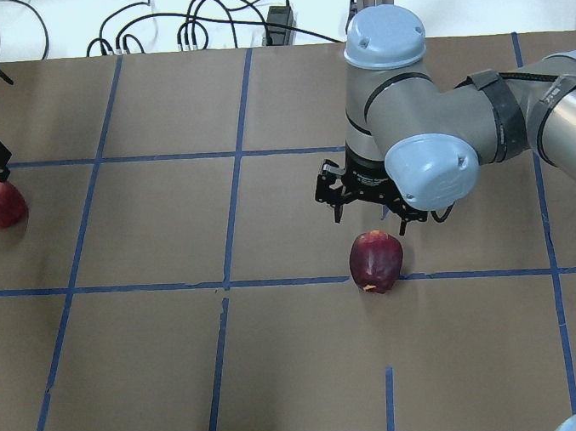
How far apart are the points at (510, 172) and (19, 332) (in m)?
0.786
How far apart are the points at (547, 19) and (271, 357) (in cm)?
86.8
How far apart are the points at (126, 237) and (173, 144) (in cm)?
18.5
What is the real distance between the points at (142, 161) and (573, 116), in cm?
75.4
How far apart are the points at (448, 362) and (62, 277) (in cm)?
60.0
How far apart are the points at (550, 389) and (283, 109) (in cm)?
64.0
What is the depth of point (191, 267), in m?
0.909
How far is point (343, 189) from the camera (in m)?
0.779
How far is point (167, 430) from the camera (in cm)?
80.6
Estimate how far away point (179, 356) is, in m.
0.853
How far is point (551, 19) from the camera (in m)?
1.180
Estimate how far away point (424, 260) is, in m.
0.894
